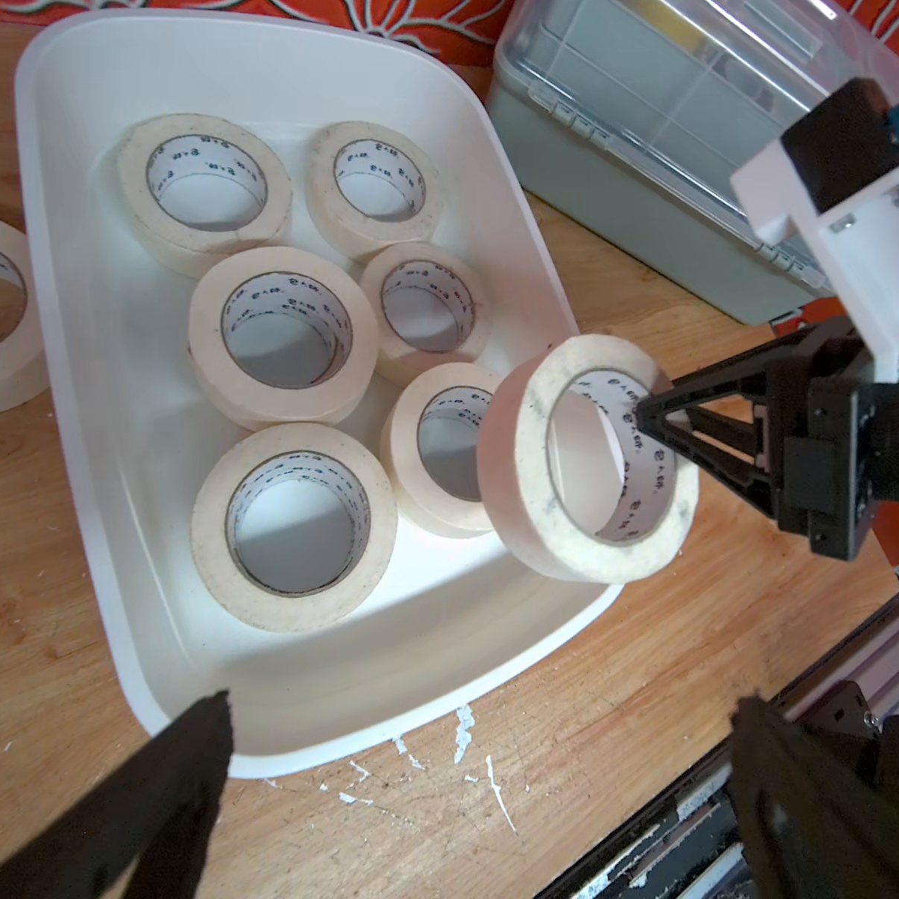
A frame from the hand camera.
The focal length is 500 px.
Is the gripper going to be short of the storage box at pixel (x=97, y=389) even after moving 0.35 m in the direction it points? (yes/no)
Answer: no
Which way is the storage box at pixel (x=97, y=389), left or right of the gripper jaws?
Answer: left
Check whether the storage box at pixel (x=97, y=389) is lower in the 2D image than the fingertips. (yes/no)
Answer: no
